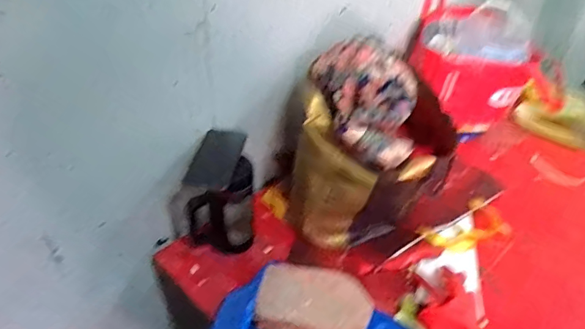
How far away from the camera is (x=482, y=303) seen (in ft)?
2.616

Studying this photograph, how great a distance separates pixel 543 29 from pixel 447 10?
1.232 meters

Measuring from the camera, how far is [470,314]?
73.7cm

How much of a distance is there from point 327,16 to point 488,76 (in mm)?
438

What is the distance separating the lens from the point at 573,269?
34.41 inches

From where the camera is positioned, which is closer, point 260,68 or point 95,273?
point 95,273

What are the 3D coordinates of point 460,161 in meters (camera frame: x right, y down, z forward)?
(0.405, -0.007, 1.106)

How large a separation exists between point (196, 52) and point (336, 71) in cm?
24.7

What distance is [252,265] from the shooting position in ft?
2.860

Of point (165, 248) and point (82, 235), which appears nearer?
point (82, 235)

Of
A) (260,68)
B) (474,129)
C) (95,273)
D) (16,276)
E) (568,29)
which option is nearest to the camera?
(16,276)

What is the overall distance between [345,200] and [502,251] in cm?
33.9

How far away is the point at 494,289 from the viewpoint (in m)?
0.822

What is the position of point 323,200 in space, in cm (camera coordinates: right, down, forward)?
(5.5, 6.3, 81.0)

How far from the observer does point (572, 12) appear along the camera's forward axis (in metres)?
2.218

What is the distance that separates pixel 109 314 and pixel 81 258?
0.517ft

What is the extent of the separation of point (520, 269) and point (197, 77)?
69.7 centimetres

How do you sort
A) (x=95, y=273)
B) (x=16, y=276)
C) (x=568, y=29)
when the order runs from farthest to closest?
(x=568, y=29), (x=95, y=273), (x=16, y=276)

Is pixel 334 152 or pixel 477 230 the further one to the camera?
pixel 477 230

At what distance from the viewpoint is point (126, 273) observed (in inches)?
33.95

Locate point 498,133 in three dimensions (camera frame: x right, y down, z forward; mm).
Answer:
(552, -83, 1232)

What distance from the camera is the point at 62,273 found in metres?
0.763

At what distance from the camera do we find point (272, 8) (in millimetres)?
816
